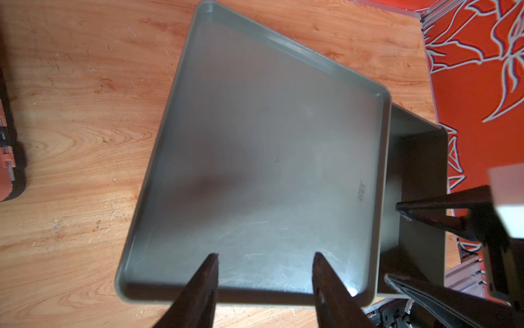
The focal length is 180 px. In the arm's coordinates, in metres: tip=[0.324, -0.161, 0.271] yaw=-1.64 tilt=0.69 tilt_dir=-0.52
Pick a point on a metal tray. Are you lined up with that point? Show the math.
Metal tray: at (262, 187)
Going straight down, the gripper lands at: (242, 239)
Gap right in the image: about 0.015 m
Gap up in the image: about 0.037 m
Image right, in the arm's axes = (cos(yaw), sin(yaw)) = (cos(-1.64), sin(-1.64)) = (-0.069, -0.998)
Image up, in the arm's axes = (-sin(yaw), cos(yaw)) = (0.998, -0.069)
Move = gap right * image right + gap up * image up = 0.015 * (-0.069, -0.998) + 0.037 * (0.998, -0.069) = (0.036, -0.018) m
Goal = tip + move = (0.324, -0.161) + (0.036, -0.018) = (0.360, -0.179) m
Distance to move = sqrt(0.036^2 + (-0.018)^2) = 0.040 m
Lined up (within 0.02 m)? 0.040 >= 0.02, so no
